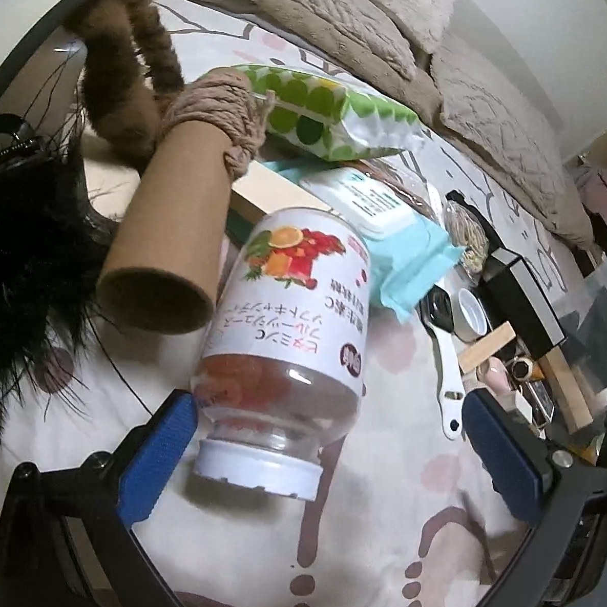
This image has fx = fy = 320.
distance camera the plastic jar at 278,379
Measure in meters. Somewhere near 0.089 meters.
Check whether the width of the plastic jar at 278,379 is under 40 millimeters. No.
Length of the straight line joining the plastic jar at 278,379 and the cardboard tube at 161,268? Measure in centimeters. Around 4.7 centimeters, point to point.
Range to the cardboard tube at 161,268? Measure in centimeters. About 8.1 centimeters.
